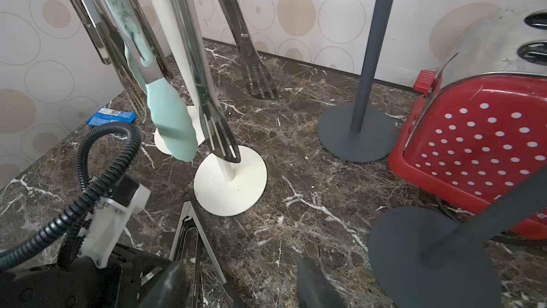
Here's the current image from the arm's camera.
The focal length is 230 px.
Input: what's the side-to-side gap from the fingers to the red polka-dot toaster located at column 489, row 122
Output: Lining my fingers up with the red polka-dot toaster located at column 489, row 122 takes a sideways move of 0.257 metres right.
